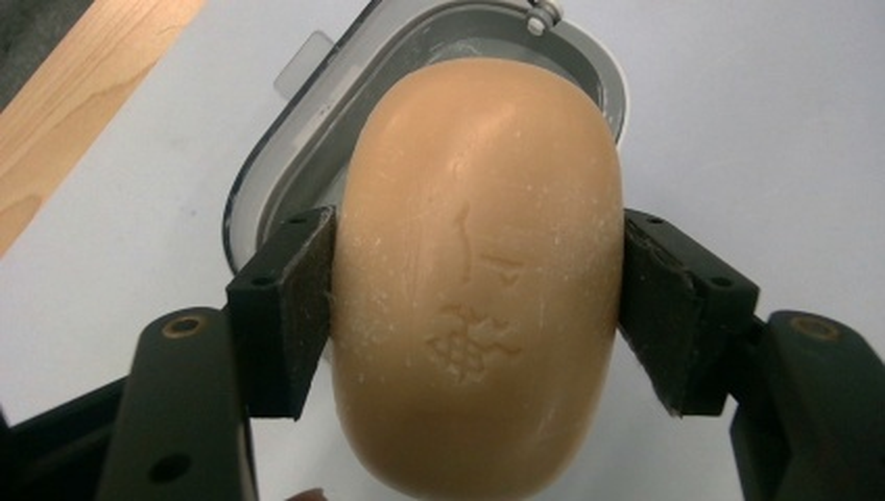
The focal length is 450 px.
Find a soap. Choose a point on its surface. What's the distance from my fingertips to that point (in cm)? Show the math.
Where the fingertips would meet: pixel (462, 231), depth ≈ 10.8 cm
Soap: pixel (481, 241), depth ≈ 8.0 cm
Forward = object depth − fingertip depth = 8.0 − 10.8 = -2.8 cm
Right of the fingertips ≈ 0.2 cm
Down from the fingertips ≈ 0.3 cm
Straight-line distance = √(forward² + right² + down²) = √((-2.8)² + 0.2² + 0.3²) = 2.8 cm
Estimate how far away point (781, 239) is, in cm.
17.7
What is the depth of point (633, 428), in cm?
17.3
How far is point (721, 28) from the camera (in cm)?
18.6
